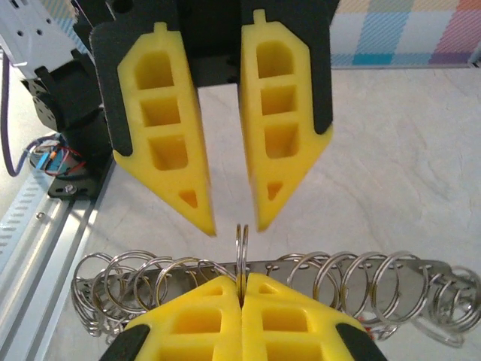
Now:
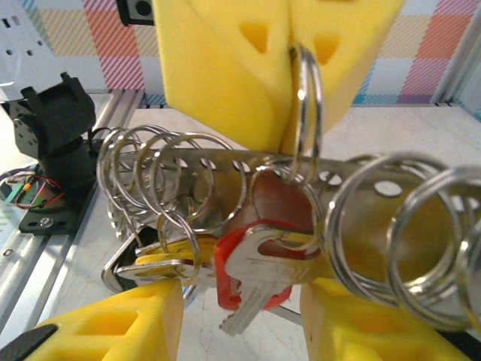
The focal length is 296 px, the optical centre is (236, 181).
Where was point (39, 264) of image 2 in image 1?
[66, 225]
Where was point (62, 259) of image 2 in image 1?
[85, 222]
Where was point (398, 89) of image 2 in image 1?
[432, 47]
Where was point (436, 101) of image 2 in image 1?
[475, 60]
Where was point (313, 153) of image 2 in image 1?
moved
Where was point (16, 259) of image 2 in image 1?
[47, 220]
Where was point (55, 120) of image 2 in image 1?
[71, 96]
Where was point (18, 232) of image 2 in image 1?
[47, 197]
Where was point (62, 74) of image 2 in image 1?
[72, 52]
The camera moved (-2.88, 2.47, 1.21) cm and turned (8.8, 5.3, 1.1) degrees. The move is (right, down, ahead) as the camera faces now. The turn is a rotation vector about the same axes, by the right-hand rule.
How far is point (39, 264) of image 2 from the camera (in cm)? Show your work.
In image 1: (66, 225)
Lens distortion: small
With the camera's turn undone = (66, 225) rotated by (-8.8, -5.3, -1.1) degrees = (21, 281)
Parallax in x = 21 − 39 = -18 px
Pixels from centre = 21 − 236 = -215 px
Depth = (focal length × move right − pixels from centre × move ahead) ÷ parallax = (296 × (-2.88) − (-215) × 1.21) ÷ (-18) = (-852.48 − (-260.15)) ÷ (-18) = -592.33 ÷ (-18) = 32.9 cm
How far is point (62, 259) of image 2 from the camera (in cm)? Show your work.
In image 1: (85, 222)
Lens distortion: small
With the camera's turn undone = (85, 222) rotated by (-8.8, -5.3, -1.1) degrees = (44, 277)
Parallax in x = 44 − 62 = -18 px
Pixels from centre = 44 − 236 = -192 px
Depth = (focal length × move right − pixels from centre × move ahead) ÷ parallax = (296 × (-2.88) − (-192) × 1.21) ÷ (-18) = (-852.48 − (-232.32)) ÷ (-18) = -620.16 ÷ (-18) = 34.5 cm
